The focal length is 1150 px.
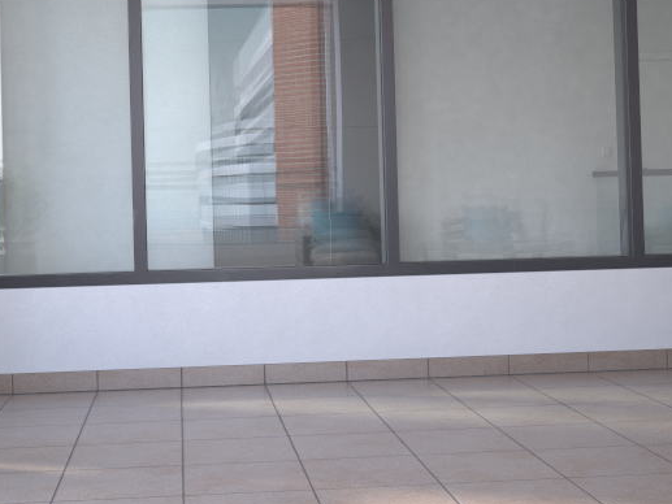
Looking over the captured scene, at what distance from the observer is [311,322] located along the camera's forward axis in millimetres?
5613

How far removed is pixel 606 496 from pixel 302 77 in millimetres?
2808

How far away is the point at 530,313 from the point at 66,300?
7.41 feet

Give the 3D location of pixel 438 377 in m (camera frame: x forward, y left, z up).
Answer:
(5.71, -0.50, -0.61)

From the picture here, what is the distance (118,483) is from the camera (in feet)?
12.2

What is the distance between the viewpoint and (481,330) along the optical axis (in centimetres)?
573

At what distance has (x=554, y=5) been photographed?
5.77 m

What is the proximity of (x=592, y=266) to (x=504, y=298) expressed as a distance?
477 millimetres

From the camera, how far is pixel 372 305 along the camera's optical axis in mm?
5651

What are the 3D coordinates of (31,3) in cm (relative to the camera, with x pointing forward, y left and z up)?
(542, 147, 120)

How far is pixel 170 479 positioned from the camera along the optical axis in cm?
376

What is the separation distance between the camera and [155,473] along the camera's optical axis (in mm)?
3850

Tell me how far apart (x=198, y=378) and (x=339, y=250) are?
928 millimetres

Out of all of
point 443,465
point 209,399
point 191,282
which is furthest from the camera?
point 191,282

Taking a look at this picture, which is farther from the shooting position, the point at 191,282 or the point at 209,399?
the point at 191,282

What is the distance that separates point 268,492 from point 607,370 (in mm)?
2726

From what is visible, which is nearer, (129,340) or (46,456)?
(46,456)

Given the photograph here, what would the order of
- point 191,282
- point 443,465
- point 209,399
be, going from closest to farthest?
point 443,465 → point 209,399 → point 191,282

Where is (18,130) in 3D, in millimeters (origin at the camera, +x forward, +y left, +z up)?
(5440, 1525, 583)

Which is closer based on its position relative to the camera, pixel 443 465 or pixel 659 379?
pixel 443 465

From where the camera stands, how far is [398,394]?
5274 mm

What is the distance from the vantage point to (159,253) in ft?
18.2

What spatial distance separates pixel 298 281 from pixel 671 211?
1.92 meters
